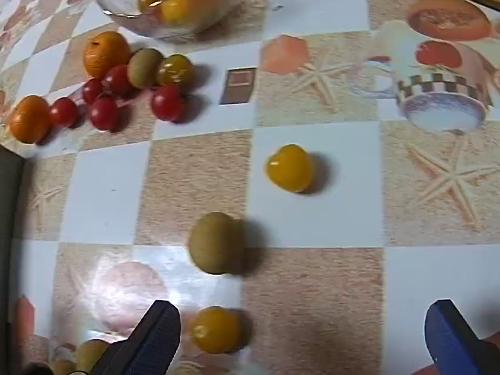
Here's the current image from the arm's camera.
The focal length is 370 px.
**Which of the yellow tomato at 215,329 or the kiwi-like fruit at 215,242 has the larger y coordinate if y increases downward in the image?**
the yellow tomato

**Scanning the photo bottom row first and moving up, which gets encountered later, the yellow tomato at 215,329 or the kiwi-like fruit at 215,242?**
the kiwi-like fruit

